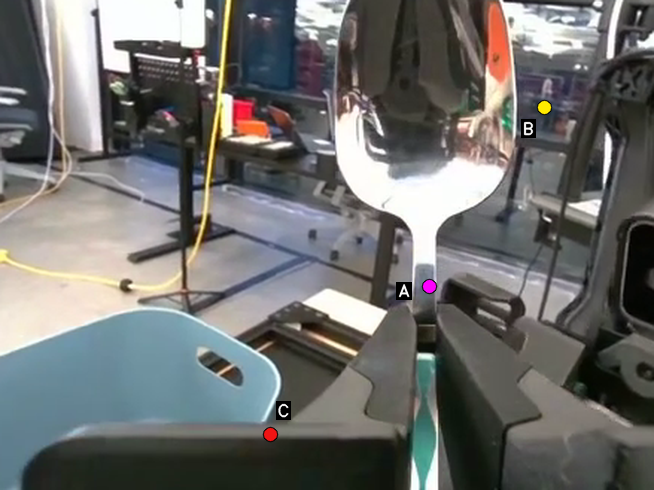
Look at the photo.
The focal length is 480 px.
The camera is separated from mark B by 10.8 feet.
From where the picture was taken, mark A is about 0.3 feet away.
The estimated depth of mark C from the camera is 0.1 feet.
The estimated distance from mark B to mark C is 12.3 feet.
